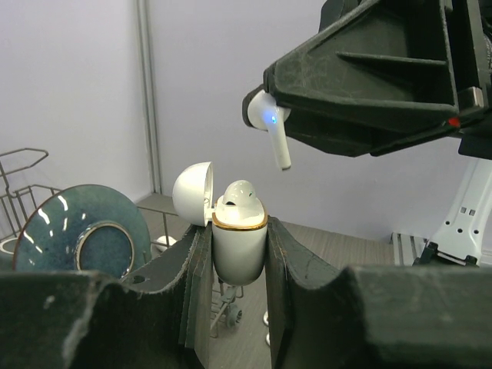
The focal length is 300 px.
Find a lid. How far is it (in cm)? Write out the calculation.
Location: (194, 184)
Endpoints: (192, 165), (192, 223)
Span in pixels = 223 - 165 = 58 px
Real span ≈ 2.3 cm
Depth = focal length * real span / span in pixels = 300 * 2.3 / 58 = 11.9 cm
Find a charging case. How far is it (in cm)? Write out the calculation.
Location: (238, 217)
Endpoints: (192, 165), (261, 270)
Span in pixels = sqrt((261 - 192)^2 + (270 - 165)^2) = 126 px
Real span ≈ 5.0 cm
Depth = focal length * real span / span in pixels = 300 * 5.0 / 126 = 11.9 cm
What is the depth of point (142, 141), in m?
0.92
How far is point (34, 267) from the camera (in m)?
0.35
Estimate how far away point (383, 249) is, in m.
0.70
